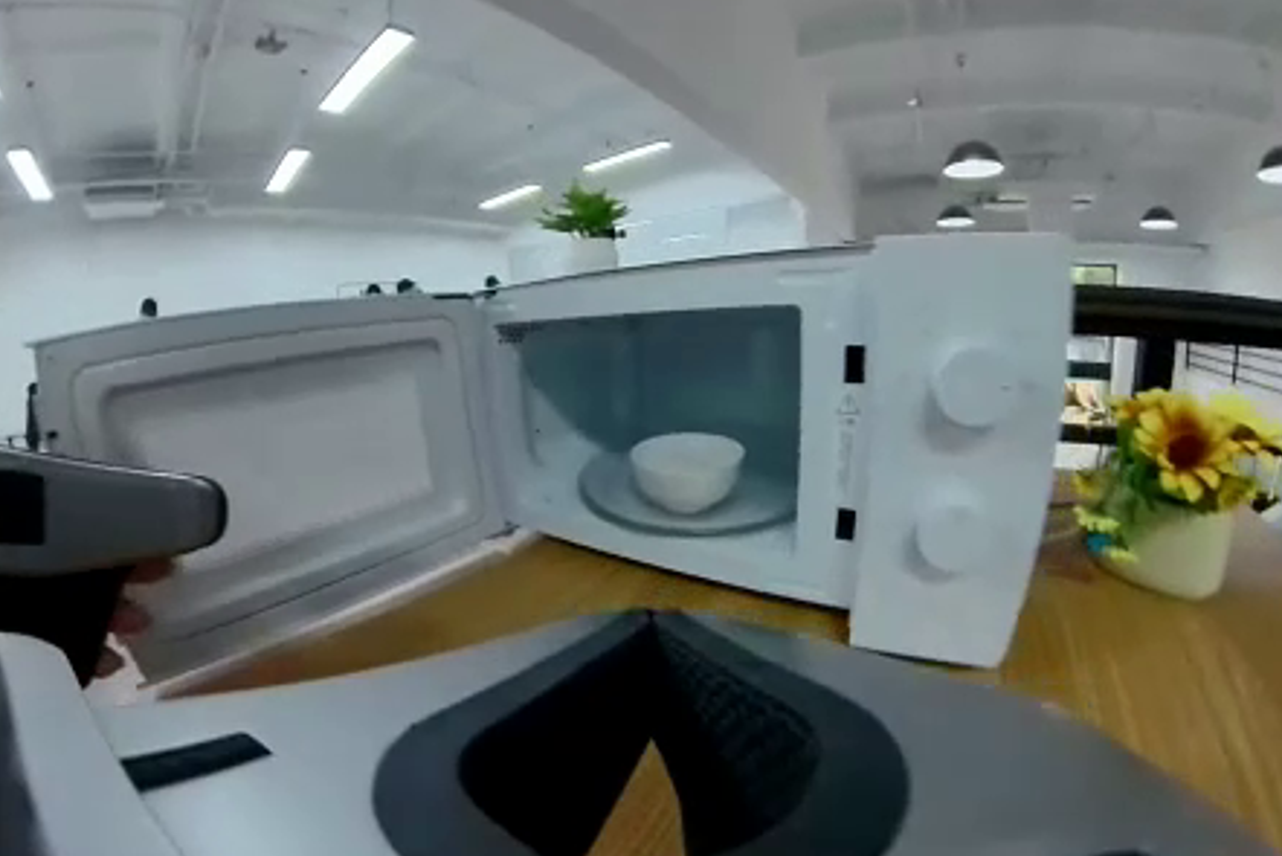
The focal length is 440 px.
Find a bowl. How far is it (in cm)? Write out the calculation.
Location: (685, 468)
Endpoints: (633, 474), (738, 474)
Apparent size = 738 - 633 = 105 px
Actual size ~ 8.8 cm
Depth = focal length * actual size / apparent size = 440 * 8.8 / 105 = 36.9 cm
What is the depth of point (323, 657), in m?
0.245
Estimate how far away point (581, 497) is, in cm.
41.5
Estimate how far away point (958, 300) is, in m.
0.182
